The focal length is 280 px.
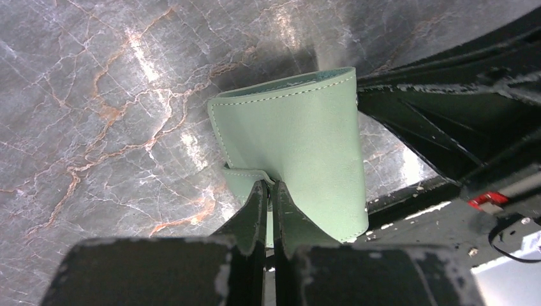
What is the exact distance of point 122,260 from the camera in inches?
1.25

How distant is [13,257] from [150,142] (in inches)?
5.16

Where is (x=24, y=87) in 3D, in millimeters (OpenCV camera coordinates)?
(-130, -34, 142)

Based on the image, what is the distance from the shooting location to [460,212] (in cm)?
25.5

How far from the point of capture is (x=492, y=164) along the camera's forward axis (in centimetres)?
12.1

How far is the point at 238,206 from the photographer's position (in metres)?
0.20

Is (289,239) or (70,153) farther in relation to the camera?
(70,153)

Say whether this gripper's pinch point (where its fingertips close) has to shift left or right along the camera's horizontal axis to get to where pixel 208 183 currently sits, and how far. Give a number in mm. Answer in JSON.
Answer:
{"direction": "left", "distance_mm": 44}

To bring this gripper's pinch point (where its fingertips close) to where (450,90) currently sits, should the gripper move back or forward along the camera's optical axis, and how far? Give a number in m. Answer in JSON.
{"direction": "back", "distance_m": 0.032}

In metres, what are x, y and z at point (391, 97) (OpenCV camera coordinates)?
(0.061, -0.030, 0.144)

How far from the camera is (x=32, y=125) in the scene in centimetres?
15.1

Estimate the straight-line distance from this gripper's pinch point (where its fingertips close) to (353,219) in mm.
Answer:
55

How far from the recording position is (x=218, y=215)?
204 millimetres

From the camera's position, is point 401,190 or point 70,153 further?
point 401,190

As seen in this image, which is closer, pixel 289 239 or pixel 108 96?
pixel 289 239

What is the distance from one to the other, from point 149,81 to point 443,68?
0.487 ft

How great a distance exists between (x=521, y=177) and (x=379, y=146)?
0.10 metres

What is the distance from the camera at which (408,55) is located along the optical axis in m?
0.17

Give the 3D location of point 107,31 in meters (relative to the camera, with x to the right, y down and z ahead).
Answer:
(-0.084, -0.062, 0.137)

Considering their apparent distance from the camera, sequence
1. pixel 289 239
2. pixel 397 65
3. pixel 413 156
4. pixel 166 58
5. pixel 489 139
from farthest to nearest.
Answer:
pixel 413 156 → pixel 397 65 → pixel 166 58 → pixel 489 139 → pixel 289 239

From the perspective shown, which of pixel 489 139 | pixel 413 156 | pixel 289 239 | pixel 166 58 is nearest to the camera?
pixel 289 239

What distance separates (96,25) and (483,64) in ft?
0.57

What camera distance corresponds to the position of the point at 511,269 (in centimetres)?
32.1

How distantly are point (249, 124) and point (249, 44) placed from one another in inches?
1.92

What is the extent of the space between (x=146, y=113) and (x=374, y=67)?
141 mm

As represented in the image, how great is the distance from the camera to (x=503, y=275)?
0.33 metres

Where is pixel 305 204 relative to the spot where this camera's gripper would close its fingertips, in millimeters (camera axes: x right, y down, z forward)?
(19, 10, 7)
